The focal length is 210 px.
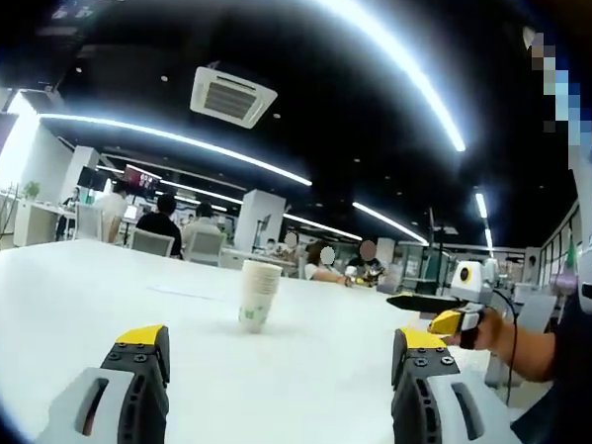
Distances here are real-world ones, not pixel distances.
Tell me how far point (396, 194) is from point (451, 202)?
1293 millimetres

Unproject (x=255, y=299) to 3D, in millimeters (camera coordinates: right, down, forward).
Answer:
(-70, 134, 344)

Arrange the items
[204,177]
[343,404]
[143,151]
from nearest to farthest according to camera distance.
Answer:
1. [343,404]
2. [143,151]
3. [204,177]

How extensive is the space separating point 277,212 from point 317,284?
4.905 meters

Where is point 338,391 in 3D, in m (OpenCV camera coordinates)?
(0.056, 0.205, 0.192)

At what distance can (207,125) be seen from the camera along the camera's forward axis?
9.909ft

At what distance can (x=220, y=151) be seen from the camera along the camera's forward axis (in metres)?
3.781

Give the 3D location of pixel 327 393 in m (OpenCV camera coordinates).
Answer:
(0.041, 0.201, 0.186)

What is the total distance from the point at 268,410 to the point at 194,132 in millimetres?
4057

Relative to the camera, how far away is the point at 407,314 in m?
0.695

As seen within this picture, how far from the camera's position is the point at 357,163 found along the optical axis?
3.457 meters

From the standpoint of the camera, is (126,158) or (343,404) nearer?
(343,404)

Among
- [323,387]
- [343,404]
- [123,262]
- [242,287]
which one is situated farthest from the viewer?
[123,262]

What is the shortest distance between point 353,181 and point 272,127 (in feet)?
6.717

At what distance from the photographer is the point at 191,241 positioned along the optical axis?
2217 mm

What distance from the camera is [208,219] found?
7.855 feet

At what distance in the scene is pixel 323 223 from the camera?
574.3cm

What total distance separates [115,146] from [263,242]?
5253mm

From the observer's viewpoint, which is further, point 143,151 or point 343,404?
point 143,151

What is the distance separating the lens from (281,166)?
4.231 meters

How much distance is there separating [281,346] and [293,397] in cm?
13.6

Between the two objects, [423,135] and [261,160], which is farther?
[261,160]

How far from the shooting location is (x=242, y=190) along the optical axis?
6260 mm
